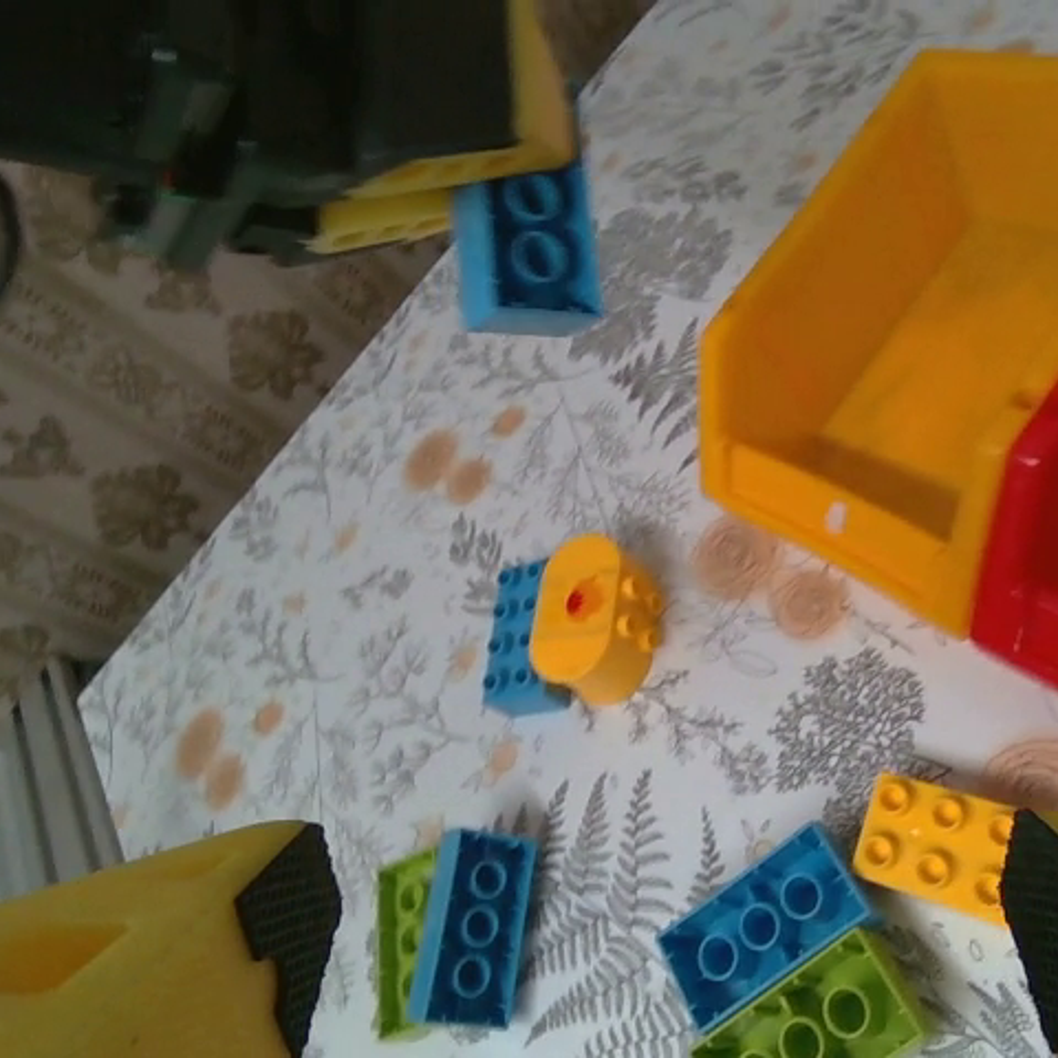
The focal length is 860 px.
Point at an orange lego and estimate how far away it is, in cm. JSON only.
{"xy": [942, 843], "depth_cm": 24.5}
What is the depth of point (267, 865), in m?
0.079
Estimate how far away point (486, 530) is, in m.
0.437
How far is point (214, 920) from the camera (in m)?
0.070
